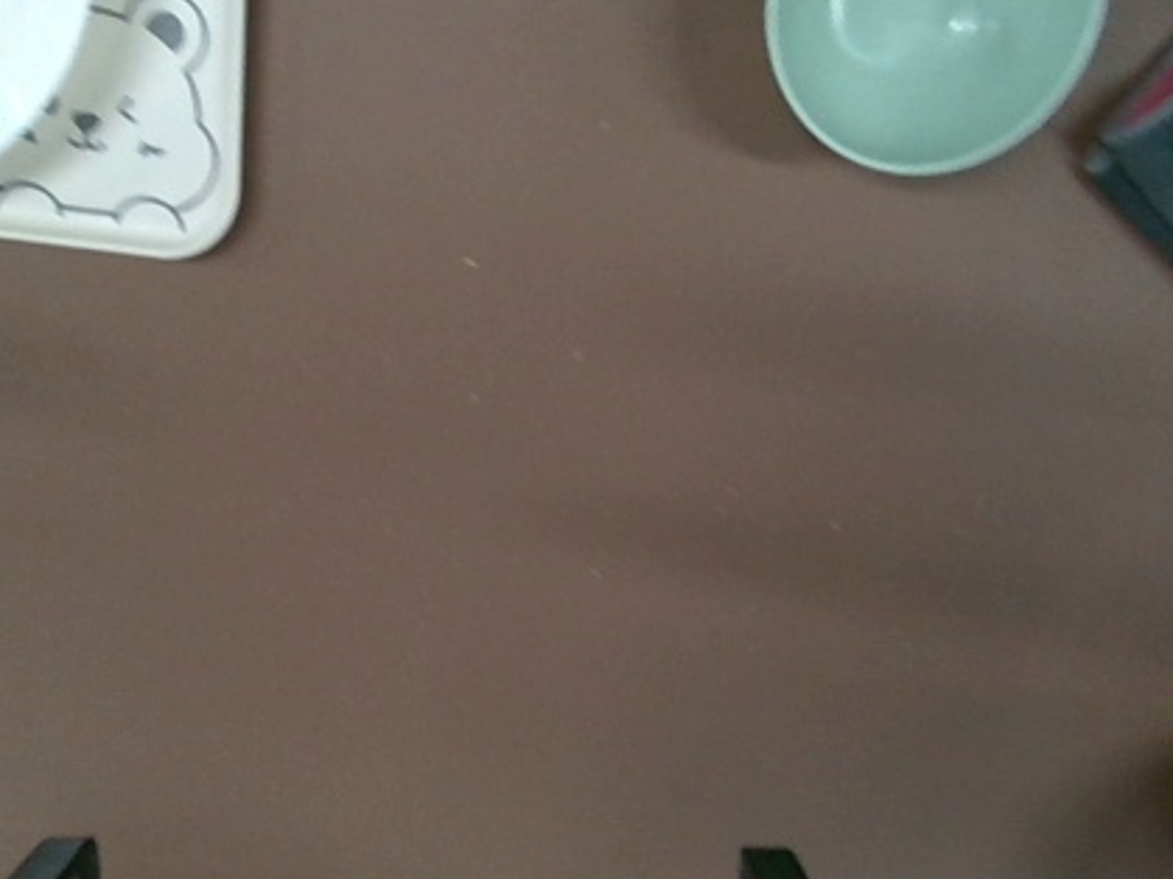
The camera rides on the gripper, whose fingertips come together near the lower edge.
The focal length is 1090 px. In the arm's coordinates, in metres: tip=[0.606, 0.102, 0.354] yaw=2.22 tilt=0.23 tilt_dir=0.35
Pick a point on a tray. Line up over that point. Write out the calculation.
Tray: at (146, 107)
Going straight down, the gripper lands at: (521, 349)
Gap right in the image ≈ -0.163 m
Gap up in the image ≈ 0.108 m
Image right, in the arm's axes = (cos(yaw), sin(yaw)) = (cos(2.22), sin(2.22)) = (-0.605, 0.797)
Image up, in the arm's axes = (-sin(yaw), cos(yaw)) = (-0.797, -0.605)
Move = gap right * image right + gap up * image up = -0.163 * (-0.605, 0.797) + 0.108 * (-0.797, -0.605) = (0.013, -0.195) m
Target = tip + move = (0.606, 0.102) + (0.013, -0.195) = (0.619, -0.093) m
Length of the move = sqrt(0.013^2 + (-0.195)^2) = 0.195 m
Already lined up (within 0.02 m)? 0.195 >= 0.02, so no
